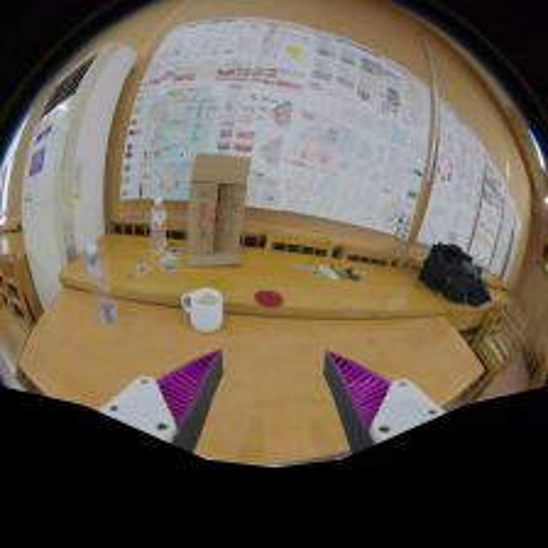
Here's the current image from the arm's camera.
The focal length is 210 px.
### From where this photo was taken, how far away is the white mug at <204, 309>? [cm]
approx. 51.1cm

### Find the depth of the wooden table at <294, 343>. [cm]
approx. 58.7cm

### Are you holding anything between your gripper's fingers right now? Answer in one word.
No

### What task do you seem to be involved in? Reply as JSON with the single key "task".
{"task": "tabletop manipulation, possibly moving the mug"}

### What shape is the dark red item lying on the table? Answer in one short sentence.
It is round and flat, like a disc.

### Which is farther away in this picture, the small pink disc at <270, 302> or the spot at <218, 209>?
the spot at <218, 209>

